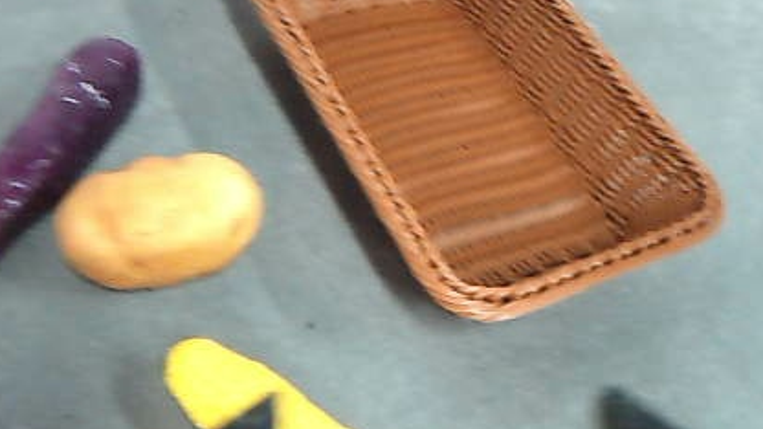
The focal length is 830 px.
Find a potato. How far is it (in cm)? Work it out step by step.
Position in the image: (156, 220)
Edges: (60, 249), (263, 191)
Size in the image = sqrt((263 - 60)**2 + (249 - 191)**2) = 211 px
Actual size ~ 9.6 cm
Distance = focal length * actual size / size in the image = 830 * 9.6 / 211 = 37.8 cm
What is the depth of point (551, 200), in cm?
51.5
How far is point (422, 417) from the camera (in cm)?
41.9
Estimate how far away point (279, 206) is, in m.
0.472
